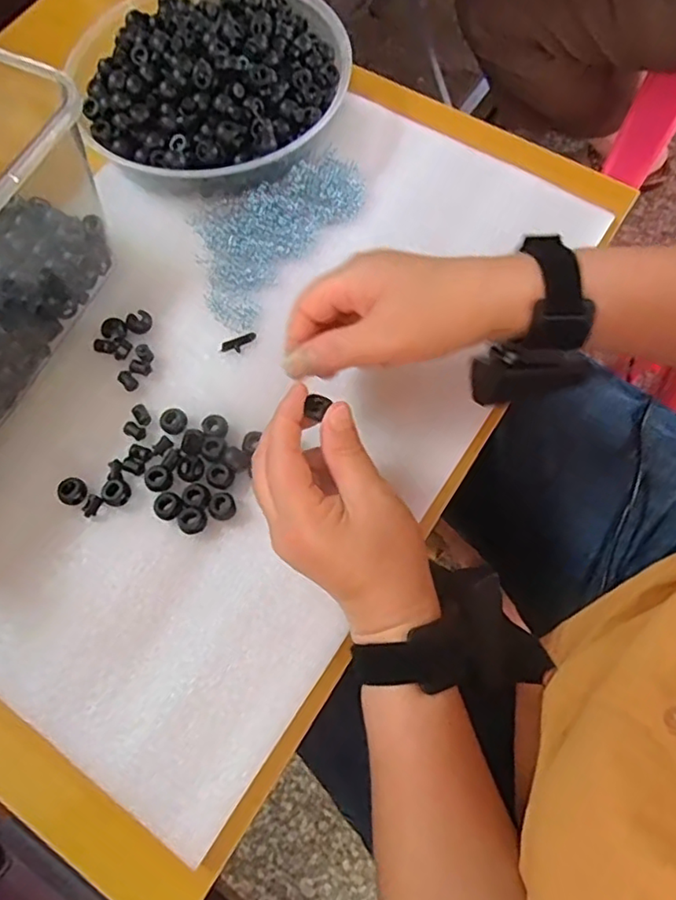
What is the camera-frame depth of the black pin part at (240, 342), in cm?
44.0
